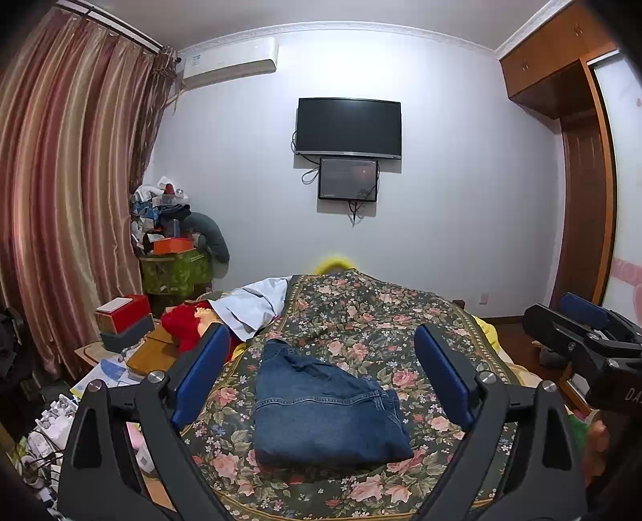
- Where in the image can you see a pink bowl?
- I can't tell, because I don't see any pink bowl.
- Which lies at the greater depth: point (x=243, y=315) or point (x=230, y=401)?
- Point (x=243, y=315)
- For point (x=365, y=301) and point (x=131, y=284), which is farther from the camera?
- Point (x=131, y=284)
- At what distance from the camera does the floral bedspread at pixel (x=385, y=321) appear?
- 78.9 cm
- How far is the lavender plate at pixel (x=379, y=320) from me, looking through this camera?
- I can't tell, because I don't see any lavender plate.
